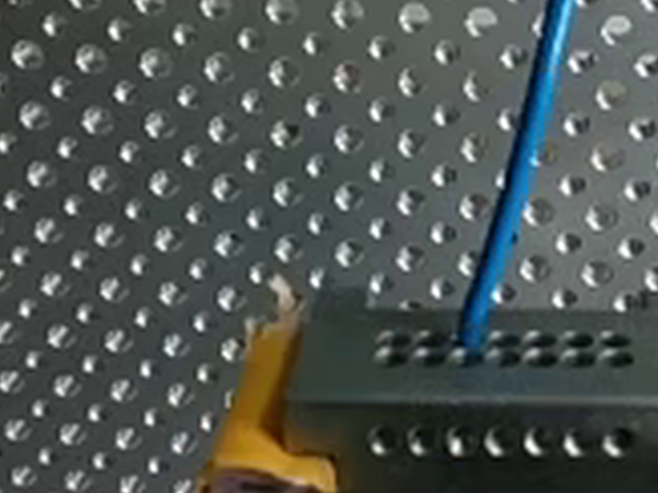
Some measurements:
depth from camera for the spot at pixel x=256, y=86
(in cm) 37.6 cm
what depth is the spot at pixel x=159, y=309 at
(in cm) 41.9 cm
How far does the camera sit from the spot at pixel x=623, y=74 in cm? 34.9 cm
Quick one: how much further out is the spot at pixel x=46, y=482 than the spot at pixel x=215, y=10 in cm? 9.2 cm
